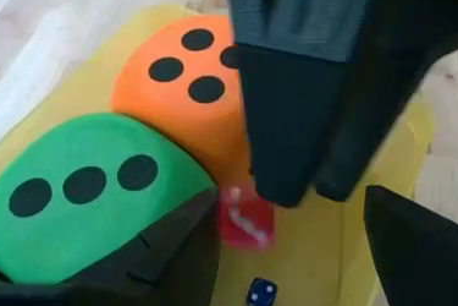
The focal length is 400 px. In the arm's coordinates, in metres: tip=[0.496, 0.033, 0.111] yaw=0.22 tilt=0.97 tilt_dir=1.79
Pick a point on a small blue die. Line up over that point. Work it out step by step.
Small blue die: pixel (261, 294)
Where the gripper would land: (297, 199)
Offset right in the image ≈ -0.011 m
Offset up in the image ≈ 0.002 m
Image right, in the arm's axes = (cos(yaw), sin(yaw)) = (cos(0.22), sin(0.22)) = (0.976, 0.218)
Image up, in the arm's axes = (-sin(yaw), cos(yaw)) = (-0.218, 0.976)
Move = offset right · image right + offset up · image up = -0.011 · (0.976, 0.218) + 0.002 · (-0.218, 0.976) = (-0.011, 0.000) m
Goal = tip + move = (0.496, 0.033) + (-0.011, 0.000) = (0.485, 0.033) m
Distance to move = √((-0.011)² + 0.000²) = 0.011 m
Lined up before the move (within 0.02 m)? 0.011 < 0.02, so yes
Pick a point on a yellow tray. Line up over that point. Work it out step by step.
Yellow tray: pixel (319, 266)
Where the gripper would land: (297, 199)
Offset right in the image ≈ 0.022 m
Offset up in the image ≈ 0.019 m (measured parallel to the ground, though from here the point appears below the landing spot)
Image right, in the arm's axes = (cos(yaw), sin(yaw)) = (cos(0.22), sin(0.22)) = (0.976, 0.218)
Image up, in the arm's axes = (-sin(yaw), cos(yaw)) = (-0.218, 0.976)
Move = offset right · image right + offset up · image up = 0.022 · (0.976, 0.218) + 0.019 · (-0.218, 0.976) = (0.017, 0.023) m
Goal = tip + move = (0.496, 0.033) + (0.017, 0.023) = (0.513, 0.056) m
Distance to move = √(0.017² + 0.023²) = 0.029 m
Lined up before the move (within 0.02 m)? 0.029 ≥ 0.02, so no
